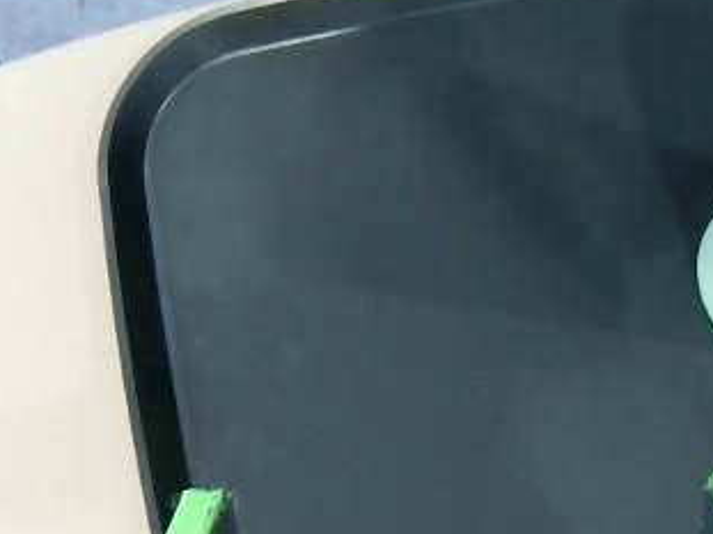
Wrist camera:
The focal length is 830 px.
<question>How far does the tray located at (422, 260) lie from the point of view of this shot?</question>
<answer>11.4 inches</answer>
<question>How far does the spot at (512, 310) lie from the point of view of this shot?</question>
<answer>11.1 inches</answer>
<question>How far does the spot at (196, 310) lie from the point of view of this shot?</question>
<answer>11.6 inches</answer>
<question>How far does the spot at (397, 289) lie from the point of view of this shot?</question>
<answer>11.4 inches</answer>
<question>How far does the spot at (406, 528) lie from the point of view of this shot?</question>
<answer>10.6 inches</answer>
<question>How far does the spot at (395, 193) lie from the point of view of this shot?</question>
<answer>11.7 inches</answer>
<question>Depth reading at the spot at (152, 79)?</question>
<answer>12.2 inches</answer>
